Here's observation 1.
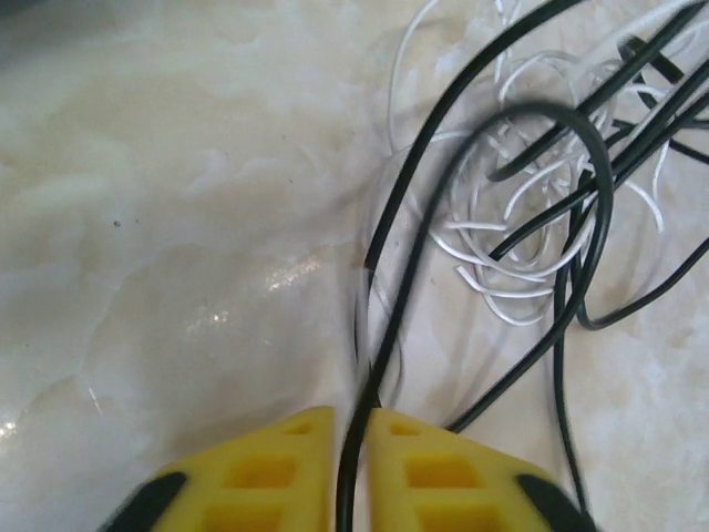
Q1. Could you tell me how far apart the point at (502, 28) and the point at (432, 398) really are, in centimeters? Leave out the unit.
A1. 13.3

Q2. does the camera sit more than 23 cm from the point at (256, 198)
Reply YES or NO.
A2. NO

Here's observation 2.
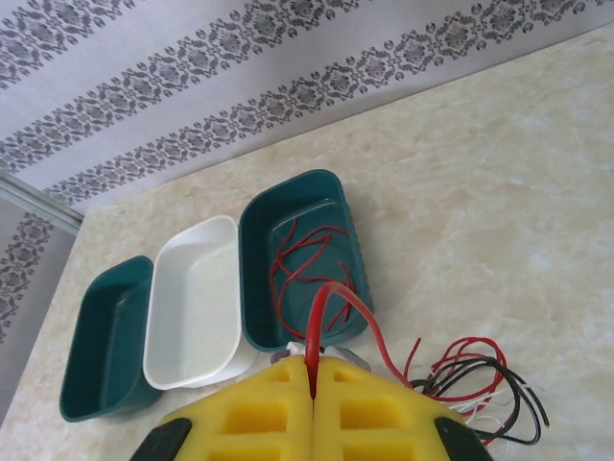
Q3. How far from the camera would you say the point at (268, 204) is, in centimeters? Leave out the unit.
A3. 57.6

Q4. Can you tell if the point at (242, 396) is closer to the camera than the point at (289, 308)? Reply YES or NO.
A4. YES

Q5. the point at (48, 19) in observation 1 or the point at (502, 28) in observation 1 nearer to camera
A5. point at (48, 19) in observation 1

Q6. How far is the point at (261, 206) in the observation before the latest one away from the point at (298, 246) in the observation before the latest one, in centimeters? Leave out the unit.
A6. 1.3

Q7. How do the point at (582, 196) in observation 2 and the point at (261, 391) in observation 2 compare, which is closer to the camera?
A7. point at (261, 391) in observation 2

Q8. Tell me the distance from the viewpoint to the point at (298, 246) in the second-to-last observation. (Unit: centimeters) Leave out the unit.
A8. 10.5

